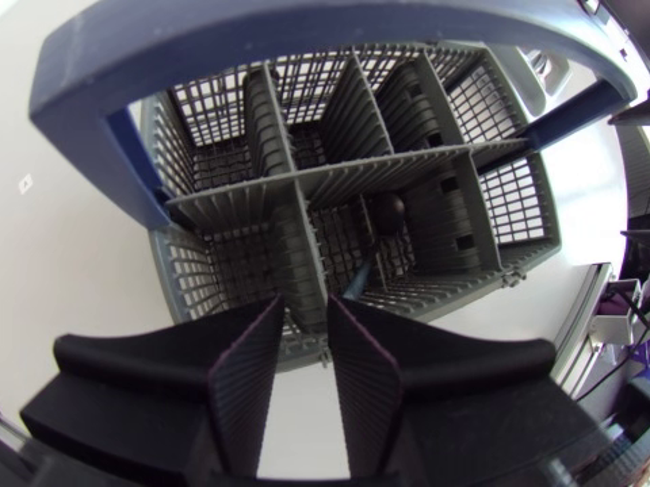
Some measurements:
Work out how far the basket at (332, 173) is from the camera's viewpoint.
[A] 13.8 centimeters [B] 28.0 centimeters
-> A
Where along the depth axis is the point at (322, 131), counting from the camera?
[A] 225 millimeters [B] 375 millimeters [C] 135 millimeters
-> A
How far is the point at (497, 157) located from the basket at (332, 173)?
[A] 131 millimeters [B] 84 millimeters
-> A
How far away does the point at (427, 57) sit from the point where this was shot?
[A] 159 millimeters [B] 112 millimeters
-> A
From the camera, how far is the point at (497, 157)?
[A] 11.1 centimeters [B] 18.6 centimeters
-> B
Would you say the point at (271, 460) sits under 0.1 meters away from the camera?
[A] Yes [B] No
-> B
